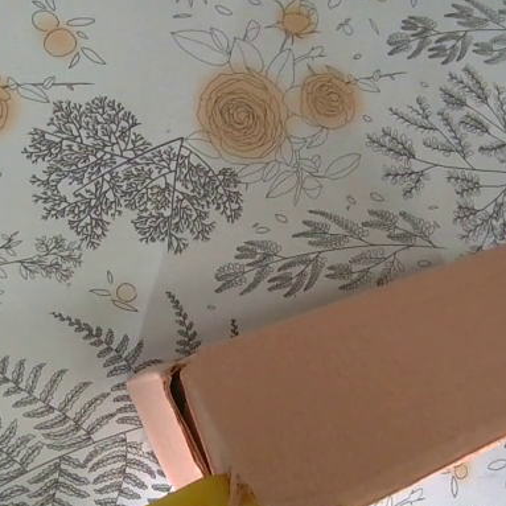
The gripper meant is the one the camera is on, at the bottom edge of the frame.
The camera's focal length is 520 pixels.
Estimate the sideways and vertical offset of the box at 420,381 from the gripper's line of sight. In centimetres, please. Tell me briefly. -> Shift 3.4 cm right and 1.9 cm up.
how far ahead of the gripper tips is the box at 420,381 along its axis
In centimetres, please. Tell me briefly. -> Estimated 1.1 cm.
